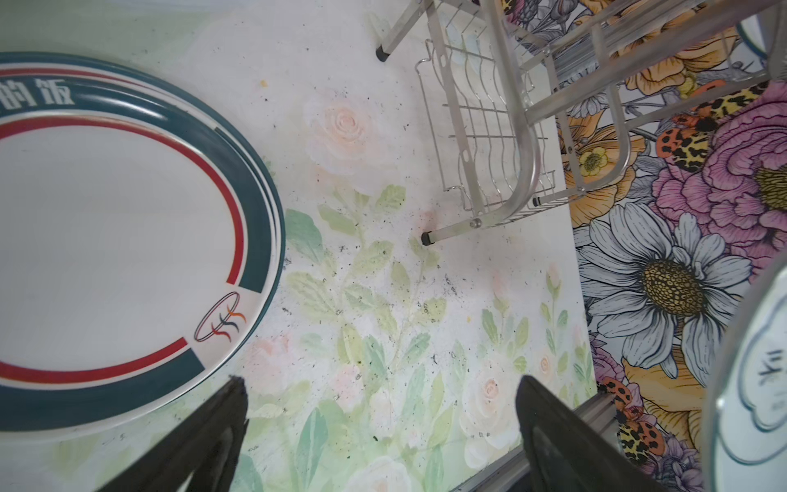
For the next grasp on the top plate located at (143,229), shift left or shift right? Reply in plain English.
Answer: The top plate located at (143,229) is positioned to the gripper's left.
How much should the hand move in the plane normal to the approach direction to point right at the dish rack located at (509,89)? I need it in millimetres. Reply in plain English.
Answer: In the end effector's frame, pointing the fingers straight at the dish rack located at (509,89) calls for a shift of 109 mm to the right and 87 mm up.
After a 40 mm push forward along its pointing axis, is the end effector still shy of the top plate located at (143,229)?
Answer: Yes
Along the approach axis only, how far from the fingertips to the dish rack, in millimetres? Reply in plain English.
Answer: The forward offset of the dish rack from the gripper's fingertips along the gripper's pointing direction is 195 mm.
